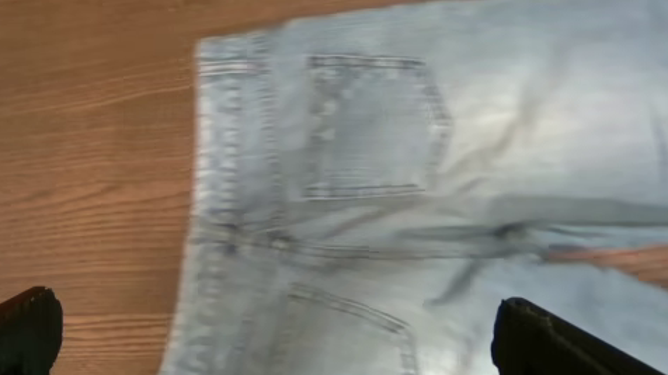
- Placing a thin print of this photo face down on a lightbox and looking down through the paper, which side would the denim shorts @ <449, 138> appear on: left or right? Return JSON.
- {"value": "left"}
- To bring the back pocket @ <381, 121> and the gripper together by moving only the gripper, which way should it go in the camera view: right or left? Return JSON.
- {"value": "right"}
